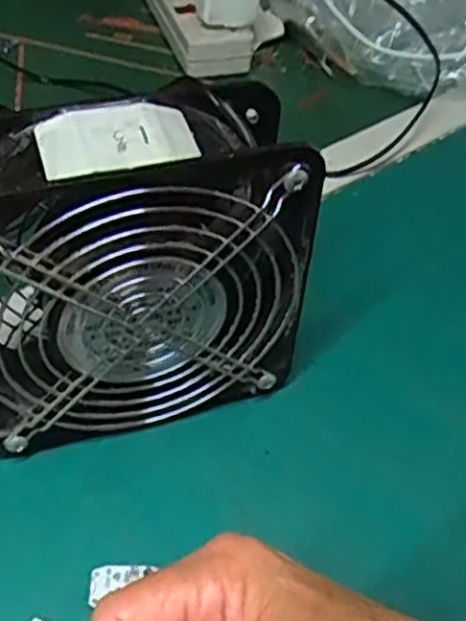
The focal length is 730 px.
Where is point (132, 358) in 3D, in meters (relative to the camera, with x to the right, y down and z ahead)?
(-0.043, 0.021, 0.313)

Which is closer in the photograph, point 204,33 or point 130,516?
point 130,516

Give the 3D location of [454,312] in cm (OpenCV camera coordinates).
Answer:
(12.4, 0.1, 41.2)

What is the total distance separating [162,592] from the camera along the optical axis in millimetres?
212

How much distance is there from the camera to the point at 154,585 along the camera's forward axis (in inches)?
8.42

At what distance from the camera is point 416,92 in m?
0.60

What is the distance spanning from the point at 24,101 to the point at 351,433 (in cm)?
37.9

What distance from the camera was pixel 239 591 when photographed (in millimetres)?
212

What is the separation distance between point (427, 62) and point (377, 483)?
35.1 cm

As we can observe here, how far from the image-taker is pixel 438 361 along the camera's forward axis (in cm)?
38.7

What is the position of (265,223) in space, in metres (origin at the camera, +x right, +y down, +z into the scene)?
(0.012, -0.034, 0.281)

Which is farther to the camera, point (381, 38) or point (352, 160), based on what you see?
point (381, 38)

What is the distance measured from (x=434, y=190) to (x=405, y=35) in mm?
156

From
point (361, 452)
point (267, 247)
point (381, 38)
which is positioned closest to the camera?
point (267, 247)

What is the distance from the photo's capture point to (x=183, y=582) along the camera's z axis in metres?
0.21

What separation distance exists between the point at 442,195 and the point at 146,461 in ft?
0.92

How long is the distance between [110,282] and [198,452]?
0.354 feet

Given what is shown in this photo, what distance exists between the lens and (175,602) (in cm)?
21.2

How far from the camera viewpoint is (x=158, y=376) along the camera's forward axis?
12.84 inches

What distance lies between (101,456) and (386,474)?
13.6 centimetres

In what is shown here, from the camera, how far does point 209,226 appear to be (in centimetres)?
27.2

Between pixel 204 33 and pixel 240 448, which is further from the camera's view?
pixel 204 33

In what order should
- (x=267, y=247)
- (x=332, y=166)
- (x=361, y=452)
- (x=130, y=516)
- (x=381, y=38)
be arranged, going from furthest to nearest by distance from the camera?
(x=381, y=38)
(x=332, y=166)
(x=361, y=452)
(x=130, y=516)
(x=267, y=247)
